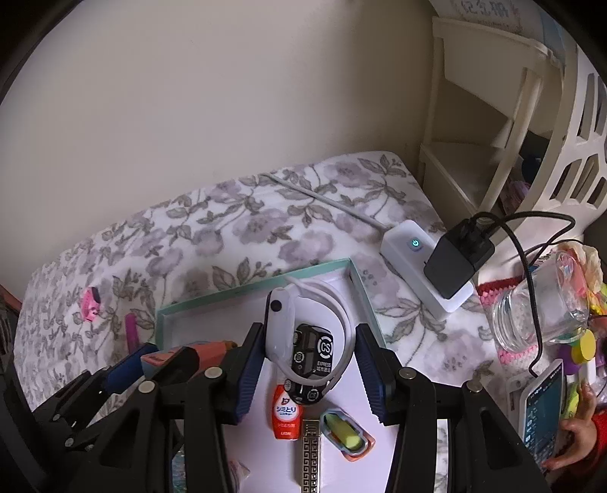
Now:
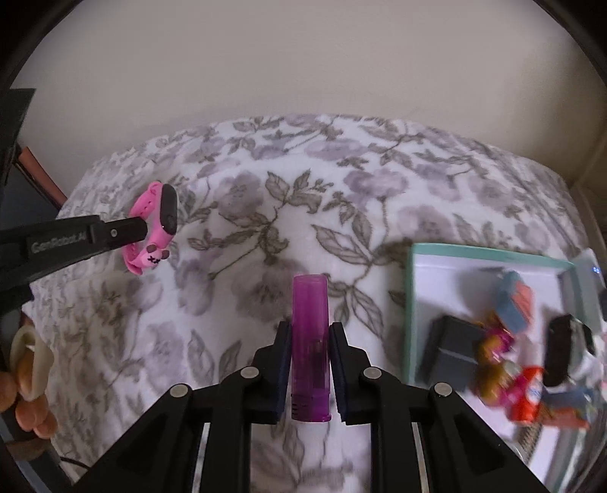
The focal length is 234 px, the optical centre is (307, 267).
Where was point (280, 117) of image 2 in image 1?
[125, 221]
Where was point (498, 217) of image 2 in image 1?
[260, 249]
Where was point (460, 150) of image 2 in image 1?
[242, 194]
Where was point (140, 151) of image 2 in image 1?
[58, 264]
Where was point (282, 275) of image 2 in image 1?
[120, 344]
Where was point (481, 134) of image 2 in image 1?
[274, 162]
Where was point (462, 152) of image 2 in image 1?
[242, 195]
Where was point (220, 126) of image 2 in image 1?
[96, 237]
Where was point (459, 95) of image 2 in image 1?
[236, 141]
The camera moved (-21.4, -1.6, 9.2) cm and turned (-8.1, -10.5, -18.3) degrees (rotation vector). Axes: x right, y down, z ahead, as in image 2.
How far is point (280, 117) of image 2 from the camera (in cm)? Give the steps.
Same point in image 1: (125, 221)
Lens distortion: too large to triangulate
Depth by eye ≈ 32.4 cm
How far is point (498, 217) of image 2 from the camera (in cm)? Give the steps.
Same point in image 1: (260, 249)
Lens distortion: too large to triangulate
Depth by eye ≈ 20.1 cm
